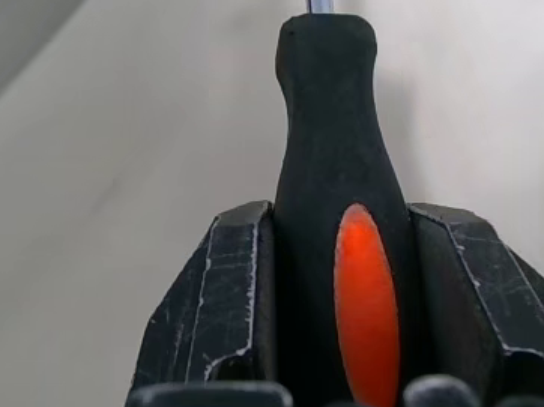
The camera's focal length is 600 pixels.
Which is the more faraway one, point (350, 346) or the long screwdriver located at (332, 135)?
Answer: The long screwdriver located at (332, 135) is further away.
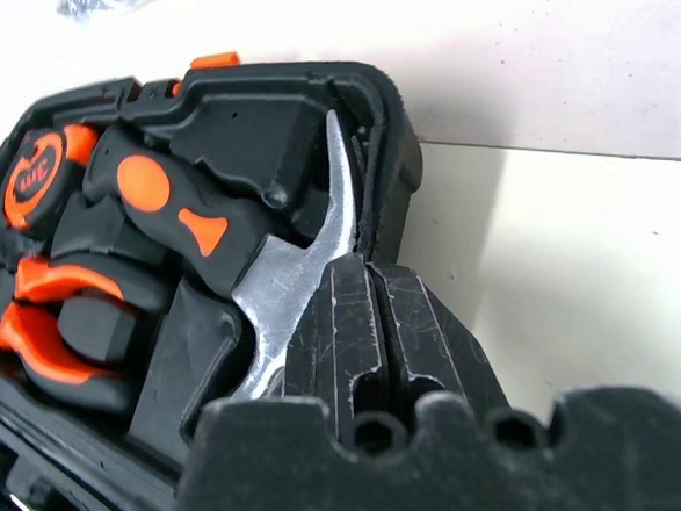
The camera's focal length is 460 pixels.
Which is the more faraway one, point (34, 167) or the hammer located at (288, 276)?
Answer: Point (34, 167) is further away.
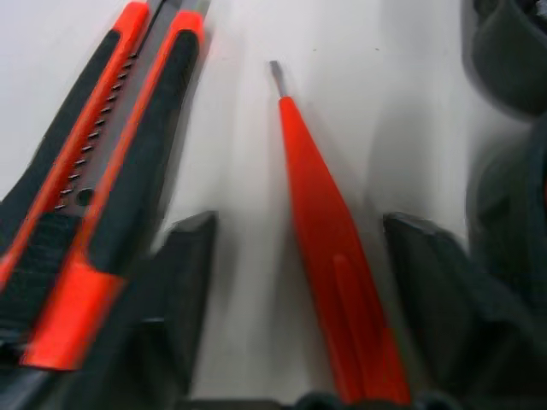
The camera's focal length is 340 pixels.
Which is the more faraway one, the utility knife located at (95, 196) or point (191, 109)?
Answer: Point (191, 109) is further away.
